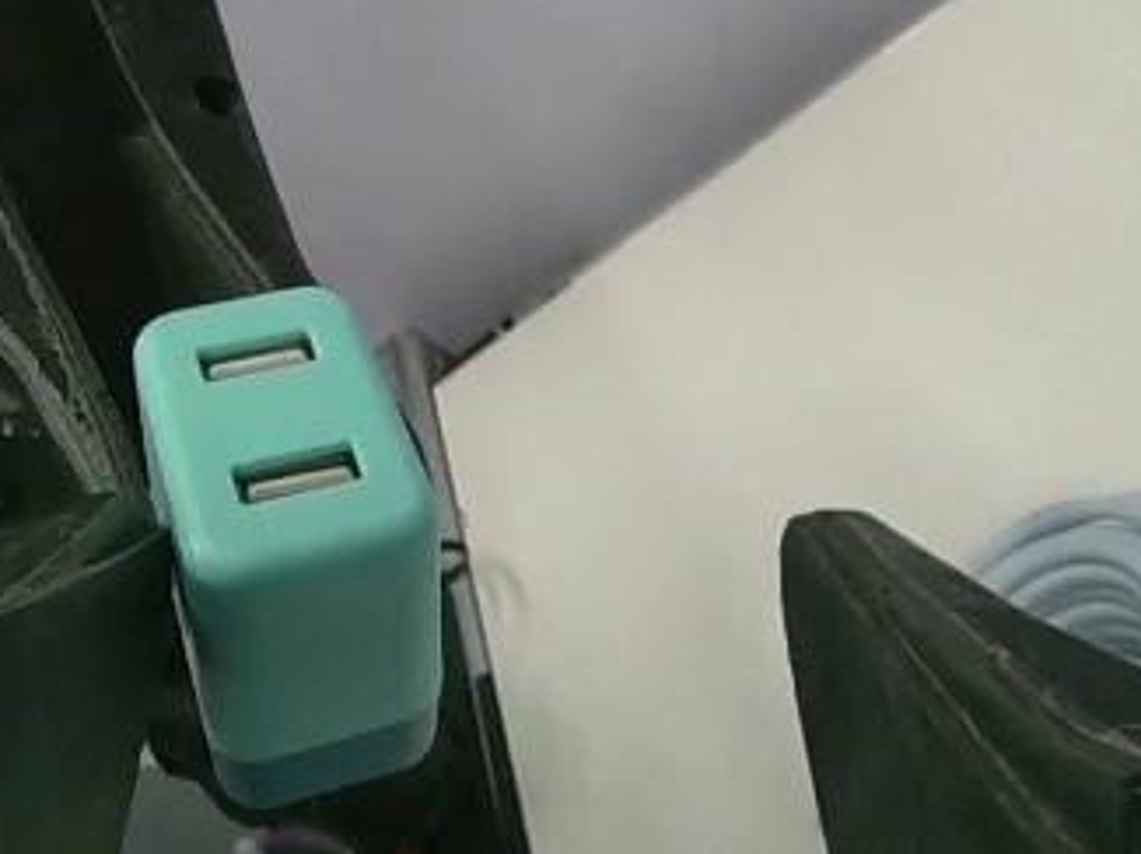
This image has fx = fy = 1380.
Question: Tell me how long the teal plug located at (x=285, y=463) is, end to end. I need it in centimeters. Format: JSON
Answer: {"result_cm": 5.5}

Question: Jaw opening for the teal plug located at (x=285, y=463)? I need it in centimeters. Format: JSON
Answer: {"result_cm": 2.5}

